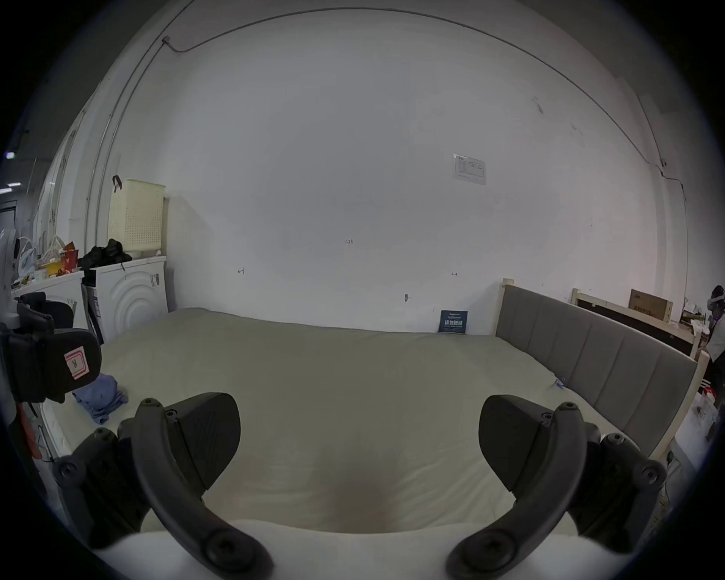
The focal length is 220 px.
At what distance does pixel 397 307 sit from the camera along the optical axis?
118.9 centimetres

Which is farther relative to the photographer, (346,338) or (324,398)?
(346,338)

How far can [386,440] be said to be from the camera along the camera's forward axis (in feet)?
1.394

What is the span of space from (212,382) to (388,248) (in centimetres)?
99.8

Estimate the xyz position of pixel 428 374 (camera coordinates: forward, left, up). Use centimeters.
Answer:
(72.6, -24.2, -30.9)

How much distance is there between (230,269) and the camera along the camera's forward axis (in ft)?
3.765

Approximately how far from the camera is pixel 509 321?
3.266 ft

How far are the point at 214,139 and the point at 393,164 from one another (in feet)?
3.953

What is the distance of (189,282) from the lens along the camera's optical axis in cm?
116.1

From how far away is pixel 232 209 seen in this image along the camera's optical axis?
42.69 inches

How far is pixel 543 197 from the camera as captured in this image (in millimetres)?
1040

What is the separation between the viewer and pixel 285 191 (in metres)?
1.072

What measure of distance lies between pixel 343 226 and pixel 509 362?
1045 millimetres

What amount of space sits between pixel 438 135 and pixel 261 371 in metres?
1.465

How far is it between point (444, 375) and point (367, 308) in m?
0.584

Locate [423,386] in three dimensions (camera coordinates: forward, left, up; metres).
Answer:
(0.649, -0.200, -0.319)

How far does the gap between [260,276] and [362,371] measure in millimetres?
813

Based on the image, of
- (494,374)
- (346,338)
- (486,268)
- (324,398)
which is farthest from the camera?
(486,268)

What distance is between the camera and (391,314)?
1.194 metres

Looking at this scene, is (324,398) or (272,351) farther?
(272,351)

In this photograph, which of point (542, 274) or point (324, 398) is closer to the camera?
point (324, 398)

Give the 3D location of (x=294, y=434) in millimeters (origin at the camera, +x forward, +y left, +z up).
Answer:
(417, 159, -338)

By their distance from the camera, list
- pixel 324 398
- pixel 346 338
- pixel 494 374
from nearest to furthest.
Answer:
1. pixel 324 398
2. pixel 494 374
3. pixel 346 338
